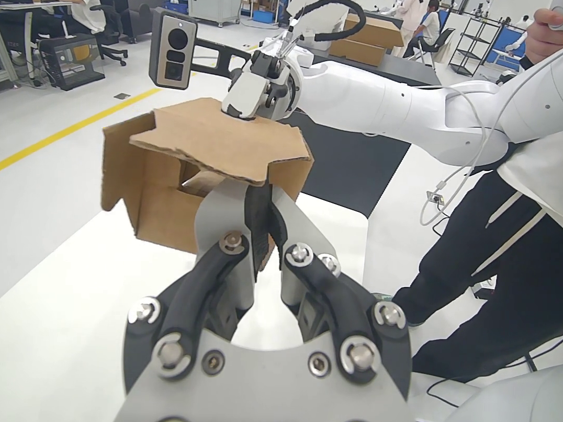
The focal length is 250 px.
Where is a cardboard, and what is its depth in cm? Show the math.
Position in the image: (359, 52)
Endpoints: (331, 44), (382, 57)
Apparent size = sqrt((382 - 331)^2 + (57 - 44)^2) = 53 px
Physical size ≈ 20.8 cm
Distance from the camera = focal length * physical size / apparent size = 250 * 20.8 / 53 = 98.1 cm
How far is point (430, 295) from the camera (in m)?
0.865
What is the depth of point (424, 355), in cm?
83.3
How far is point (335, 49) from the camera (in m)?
1.006
